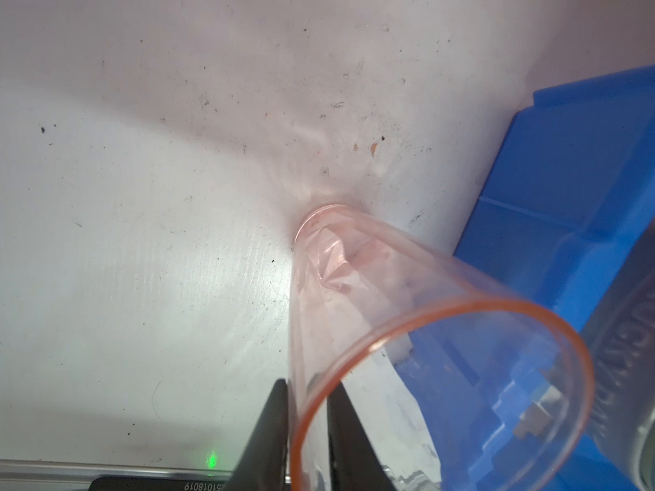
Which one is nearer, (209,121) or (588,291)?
(588,291)

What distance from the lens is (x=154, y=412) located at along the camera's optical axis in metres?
0.221

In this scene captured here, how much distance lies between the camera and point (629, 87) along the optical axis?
0.422ft

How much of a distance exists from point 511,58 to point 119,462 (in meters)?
0.420

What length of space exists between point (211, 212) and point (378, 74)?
133 millimetres

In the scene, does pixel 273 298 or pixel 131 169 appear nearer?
pixel 131 169

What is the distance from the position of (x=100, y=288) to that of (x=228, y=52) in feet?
0.543

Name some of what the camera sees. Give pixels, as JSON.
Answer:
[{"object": "pink tumbler", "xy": [389, 305]}]

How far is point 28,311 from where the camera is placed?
173 mm

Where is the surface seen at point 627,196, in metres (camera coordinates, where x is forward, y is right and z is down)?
(0.117, 0.118, -0.018)

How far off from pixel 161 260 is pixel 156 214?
0.099 ft

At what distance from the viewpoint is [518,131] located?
0.613ft

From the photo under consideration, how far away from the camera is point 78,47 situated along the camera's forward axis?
13.4 cm

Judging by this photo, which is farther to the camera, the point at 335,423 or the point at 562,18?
the point at 562,18

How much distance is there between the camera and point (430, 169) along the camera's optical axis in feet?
0.644

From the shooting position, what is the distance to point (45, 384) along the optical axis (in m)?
0.193

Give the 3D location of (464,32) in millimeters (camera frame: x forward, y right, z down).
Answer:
(171, 82, -121)

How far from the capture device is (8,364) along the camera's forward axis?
0.600ft
